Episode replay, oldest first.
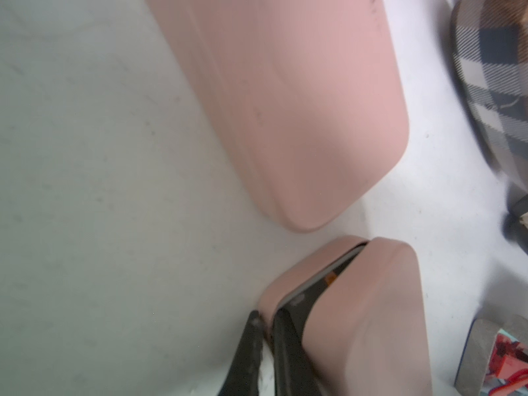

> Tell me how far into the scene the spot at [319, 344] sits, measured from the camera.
Somewhere near 71 mm.
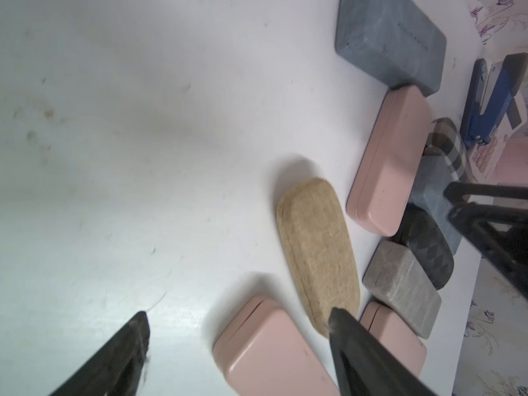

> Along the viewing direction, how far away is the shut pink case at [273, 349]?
I'd estimate 189 mm.
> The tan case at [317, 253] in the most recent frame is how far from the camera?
Around 206 mm.
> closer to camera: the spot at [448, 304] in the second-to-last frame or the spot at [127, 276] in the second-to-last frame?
The spot at [127, 276] in the second-to-last frame sits closer.
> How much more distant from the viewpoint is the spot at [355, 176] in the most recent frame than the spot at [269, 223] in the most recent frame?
It's 63 mm deeper.
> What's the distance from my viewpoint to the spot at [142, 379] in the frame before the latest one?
85 mm, roughly.
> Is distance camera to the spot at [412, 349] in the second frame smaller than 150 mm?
nope
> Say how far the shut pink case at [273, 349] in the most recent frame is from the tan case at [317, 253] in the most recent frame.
It comes to 84 mm.
